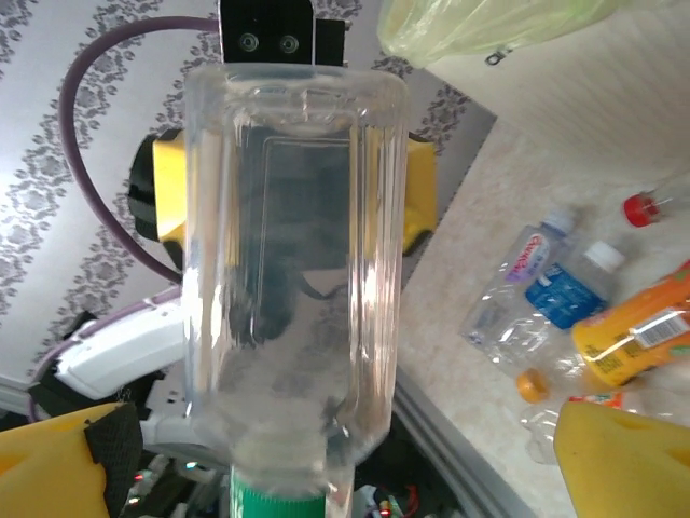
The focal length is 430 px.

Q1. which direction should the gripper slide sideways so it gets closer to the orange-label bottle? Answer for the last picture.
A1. right

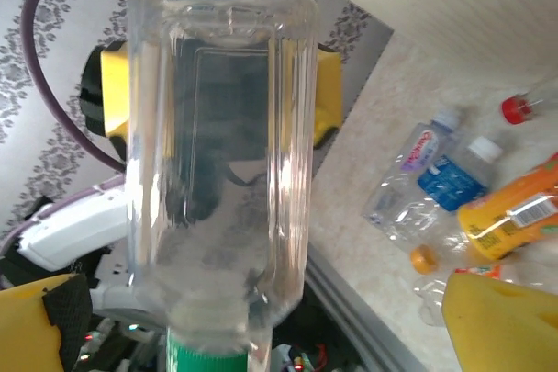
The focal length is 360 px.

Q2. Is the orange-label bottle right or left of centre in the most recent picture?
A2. right

